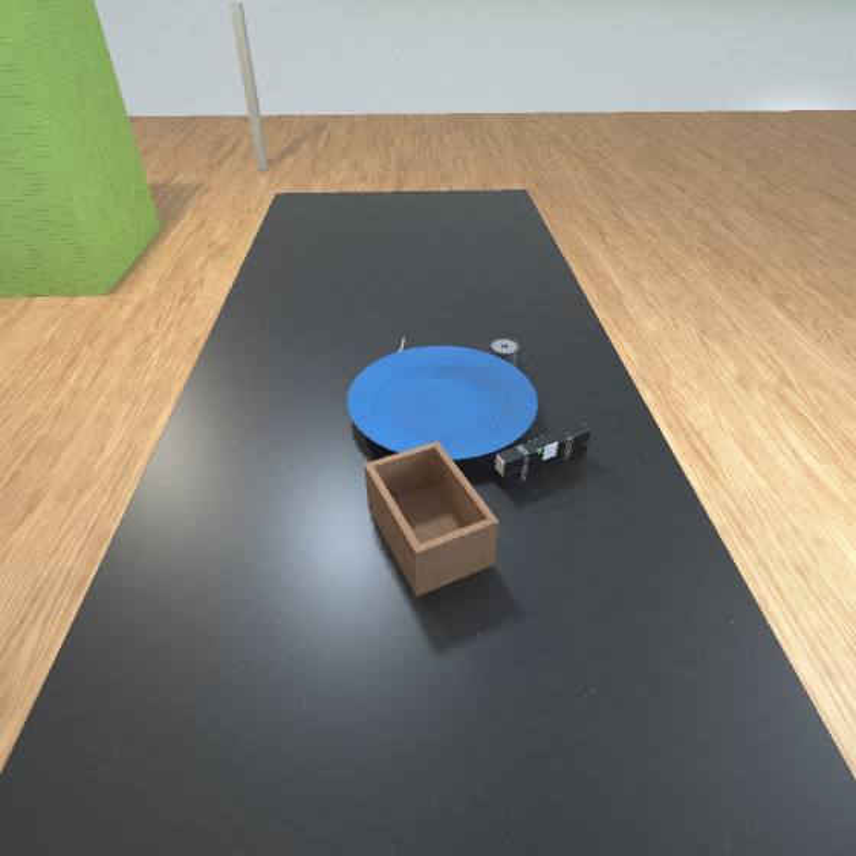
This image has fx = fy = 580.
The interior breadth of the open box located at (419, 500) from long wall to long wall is 5.8cm.
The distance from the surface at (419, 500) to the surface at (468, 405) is 15.5cm.
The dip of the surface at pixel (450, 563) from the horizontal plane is 90 degrees.
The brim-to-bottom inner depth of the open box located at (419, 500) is 4.8cm.
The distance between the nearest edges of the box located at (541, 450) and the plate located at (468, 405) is 1.4cm.
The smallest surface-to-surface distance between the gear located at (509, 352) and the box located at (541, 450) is 15.2cm.
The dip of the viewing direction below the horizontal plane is 40 degrees.
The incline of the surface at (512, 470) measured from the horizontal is 89 degrees.
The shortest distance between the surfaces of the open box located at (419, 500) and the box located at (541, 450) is 5.1cm.
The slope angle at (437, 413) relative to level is 0 degrees.
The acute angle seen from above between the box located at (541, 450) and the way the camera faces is 62 degrees.
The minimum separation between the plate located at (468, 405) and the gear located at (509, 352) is 0.7cm.
